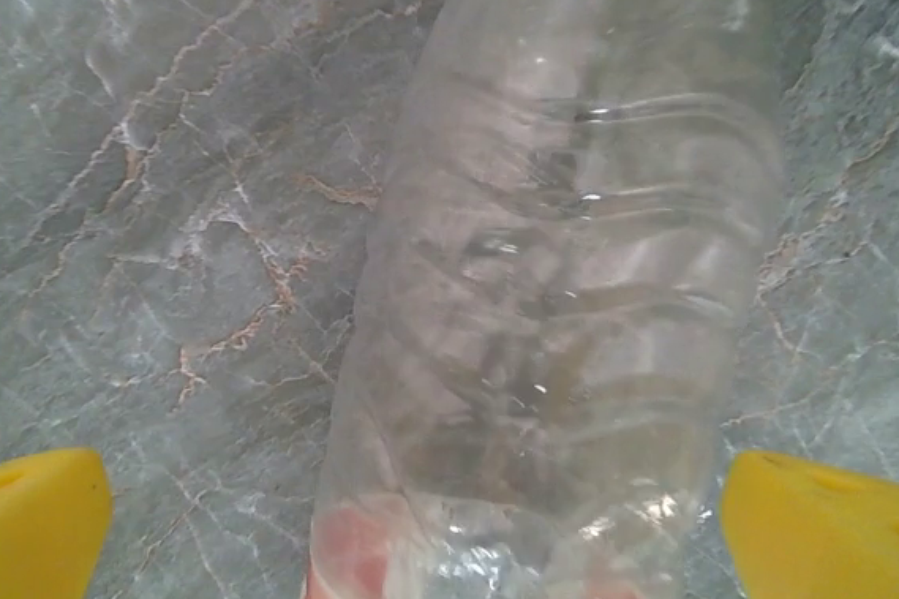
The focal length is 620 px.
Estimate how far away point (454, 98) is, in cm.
14.7
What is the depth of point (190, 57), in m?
0.150
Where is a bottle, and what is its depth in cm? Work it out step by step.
Pixel: (580, 283)
Opposite edges: (367, 258), (733, 351)
Size in pixels = sqrt((733 - 367)^2 + (351 - 258)^2) = 378 px
Physical size: about 9.0 cm
Distance from the camera = focal length * physical size / size in pixels = 620 * 9.0 / 378 = 14.8 cm
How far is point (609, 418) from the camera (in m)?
0.139
